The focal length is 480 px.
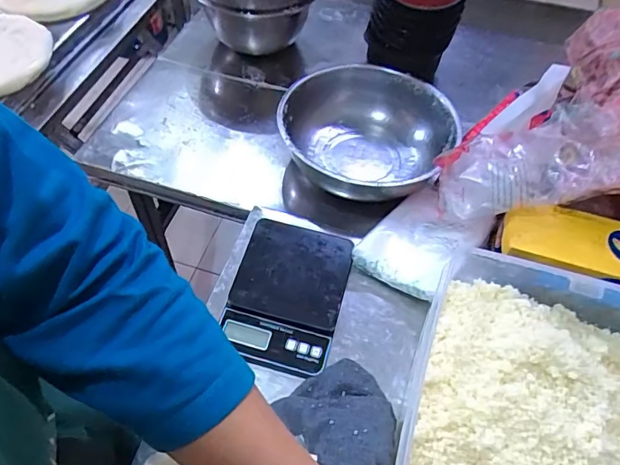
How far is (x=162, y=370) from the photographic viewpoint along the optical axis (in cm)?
26.7

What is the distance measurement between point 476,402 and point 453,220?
281mm

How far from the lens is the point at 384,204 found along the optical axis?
0.692 metres

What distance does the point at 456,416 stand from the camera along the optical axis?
42.6 centimetres

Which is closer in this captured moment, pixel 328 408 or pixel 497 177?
pixel 328 408

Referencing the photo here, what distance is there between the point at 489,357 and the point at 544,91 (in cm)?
37.4

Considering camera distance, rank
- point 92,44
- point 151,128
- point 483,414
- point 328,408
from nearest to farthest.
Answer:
1. point 483,414
2. point 328,408
3. point 151,128
4. point 92,44

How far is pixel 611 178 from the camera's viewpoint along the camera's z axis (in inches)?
23.12

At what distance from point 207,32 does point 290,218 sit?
17.02 inches

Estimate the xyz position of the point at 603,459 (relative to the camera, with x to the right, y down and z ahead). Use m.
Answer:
(0.264, 0.204, 0.429)

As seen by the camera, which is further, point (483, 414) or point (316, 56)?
point (316, 56)

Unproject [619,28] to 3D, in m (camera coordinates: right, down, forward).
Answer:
(0.466, -0.306, 0.743)

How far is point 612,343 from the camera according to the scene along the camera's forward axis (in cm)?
50.7

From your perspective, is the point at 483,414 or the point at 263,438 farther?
the point at 483,414

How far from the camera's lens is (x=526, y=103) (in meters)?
0.633

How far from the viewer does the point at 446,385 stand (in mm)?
444

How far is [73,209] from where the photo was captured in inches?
10.63

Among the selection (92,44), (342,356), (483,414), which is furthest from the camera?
(92,44)

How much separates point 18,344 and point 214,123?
0.582 metres

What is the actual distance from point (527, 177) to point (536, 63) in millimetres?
375

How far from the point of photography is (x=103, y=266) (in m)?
0.273

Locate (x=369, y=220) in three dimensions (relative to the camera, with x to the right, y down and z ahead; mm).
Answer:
(87, -17, 710)

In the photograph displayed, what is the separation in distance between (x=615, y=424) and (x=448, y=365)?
16.6 cm
